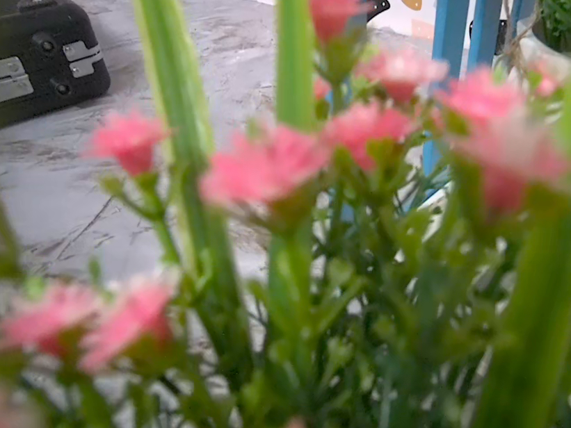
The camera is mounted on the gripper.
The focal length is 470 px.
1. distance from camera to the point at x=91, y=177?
13.1 in
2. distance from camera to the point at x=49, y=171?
13.4 in
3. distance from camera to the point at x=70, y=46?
15.1 in
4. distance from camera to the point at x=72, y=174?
13.2 in
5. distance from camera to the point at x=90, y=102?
16.2 in
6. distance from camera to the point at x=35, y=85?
15.1 in
